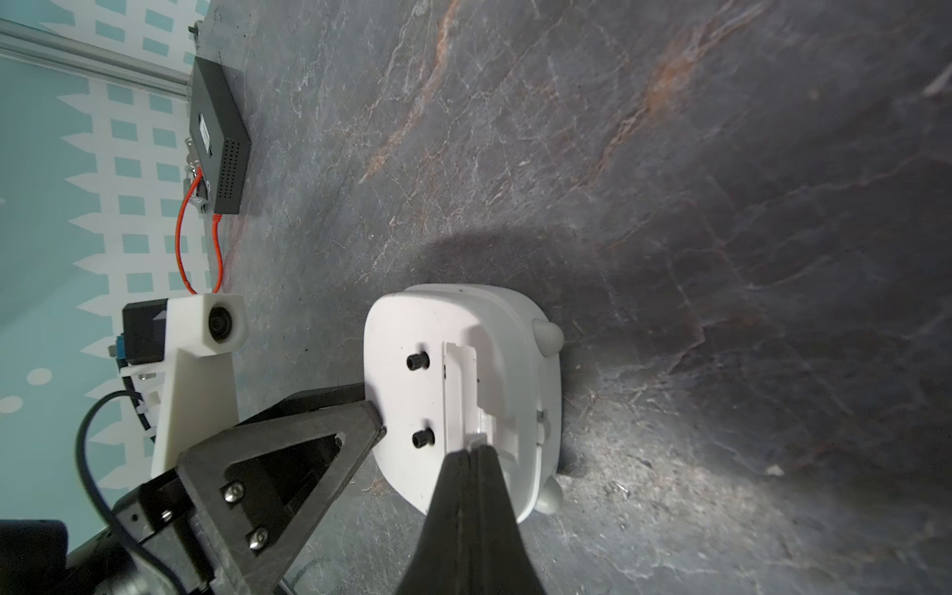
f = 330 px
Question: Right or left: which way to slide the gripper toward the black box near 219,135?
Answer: left

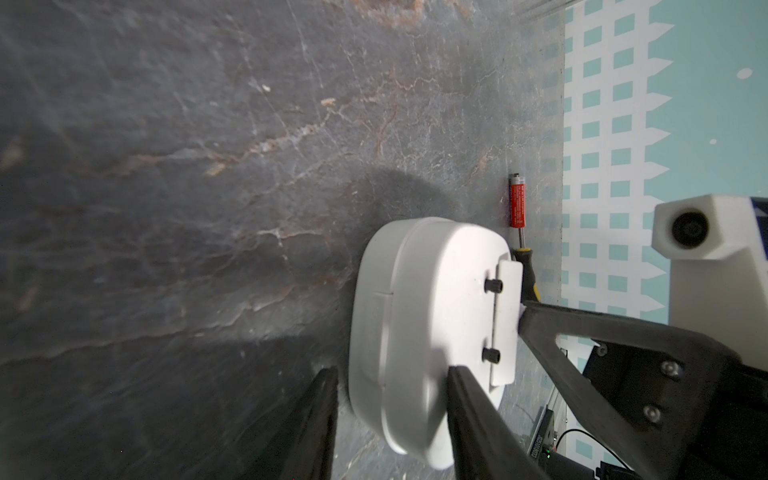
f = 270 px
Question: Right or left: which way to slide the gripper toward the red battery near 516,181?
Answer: right

